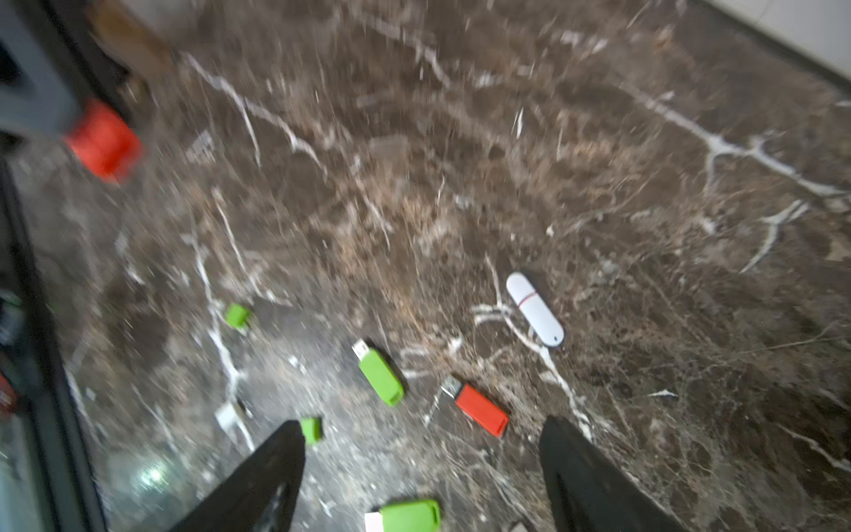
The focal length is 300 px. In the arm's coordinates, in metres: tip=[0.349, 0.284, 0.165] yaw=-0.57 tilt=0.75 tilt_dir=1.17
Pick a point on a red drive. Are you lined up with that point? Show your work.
Red drive: at (474, 403)
Going straight down, the gripper lands at: (456, 387)
Offset right in the picture ~ 0.014 m
Offset up in the picture ~ -0.010 m
Picture right, in the arm's axes = (cos(yaw), sin(yaw)) = (cos(-0.57), sin(-0.57)) = (0.842, -0.540)
Picture up, in the arm's axes = (-sin(yaw), cos(yaw)) = (0.540, 0.842)
Move = offset right * picture right + offset up * picture up = 0.014 * (0.842, -0.540) + (-0.010) * (0.540, 0.842) = (0.006, -0.016) m
Target = tip + move = (0.349, 0.284) + (0.006, -0.016) = (0.355, 0.268) m
Distance to move = sqrt(0.006**2 + (-0.016)**2) = 0.017 m
Lined up (within 0.02 m)? 0.017 < 0.02, so yes
